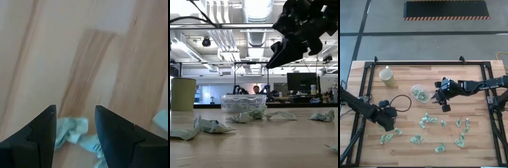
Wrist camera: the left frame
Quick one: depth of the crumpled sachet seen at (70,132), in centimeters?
13.5 cm.
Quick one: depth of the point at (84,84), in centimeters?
14.6 cm.
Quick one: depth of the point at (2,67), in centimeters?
14.6 cm.
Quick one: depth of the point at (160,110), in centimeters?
14.5 cm.
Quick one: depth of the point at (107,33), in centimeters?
15.1 cm.
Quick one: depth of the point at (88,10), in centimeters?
15.3 cm.
